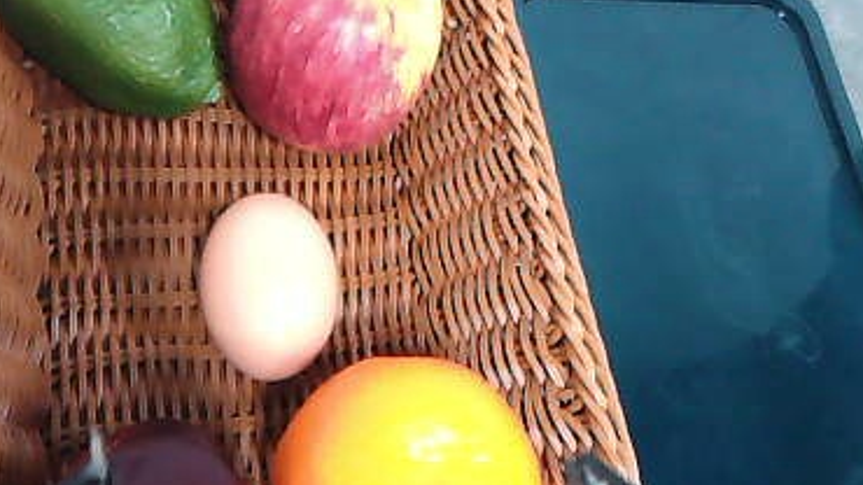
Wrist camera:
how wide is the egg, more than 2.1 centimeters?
yes
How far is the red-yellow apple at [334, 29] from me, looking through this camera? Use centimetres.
About 32.9 centimeters from the camera.
